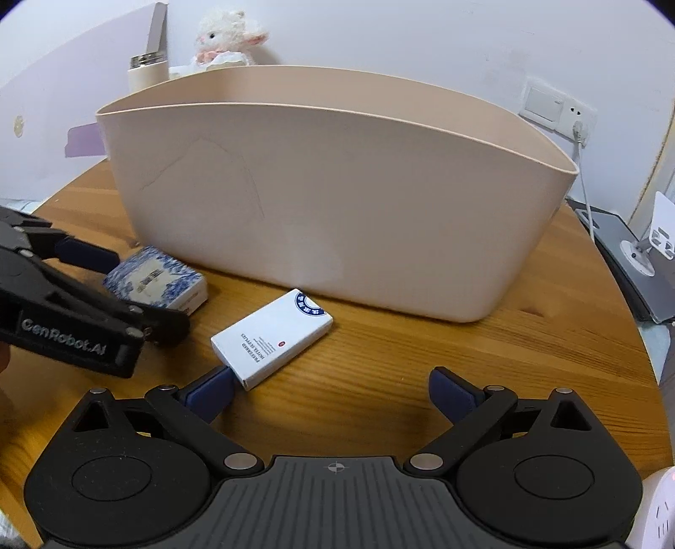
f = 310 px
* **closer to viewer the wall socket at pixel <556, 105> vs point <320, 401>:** point <320, 401>
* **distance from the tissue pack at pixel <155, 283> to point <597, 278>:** 401 millimetres
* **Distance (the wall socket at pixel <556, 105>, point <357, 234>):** 601 millimetres
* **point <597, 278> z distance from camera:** 256 millimetres
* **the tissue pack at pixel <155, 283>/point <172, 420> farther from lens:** the tissue pack at pixel <155, 283>
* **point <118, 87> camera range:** 482 millimetres
